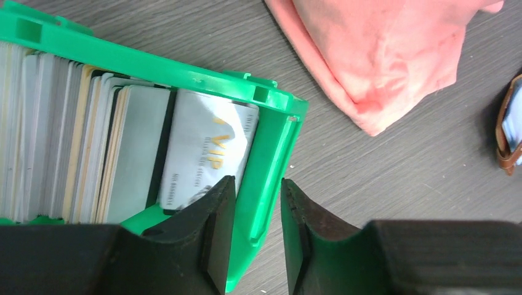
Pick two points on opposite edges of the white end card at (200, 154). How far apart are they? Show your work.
True size ~ 5.4 cm
Endpoints: (168, 148), (245, 164)
Size in the image = sqrt((245 - 168)**2 + (164 - 148)**2) = 79 px
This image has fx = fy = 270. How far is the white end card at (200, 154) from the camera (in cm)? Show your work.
Distance = focal length * true size / size in the image = 270 * 5.4 / 79 = 18.5 cm
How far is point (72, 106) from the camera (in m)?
0.129
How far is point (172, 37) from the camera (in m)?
0.176
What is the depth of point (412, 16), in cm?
16.3
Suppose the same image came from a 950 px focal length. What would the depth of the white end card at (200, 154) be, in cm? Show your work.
Distance = focal length * true size / size in the image = 950 * 5.4 / 79 = 64.9 cm
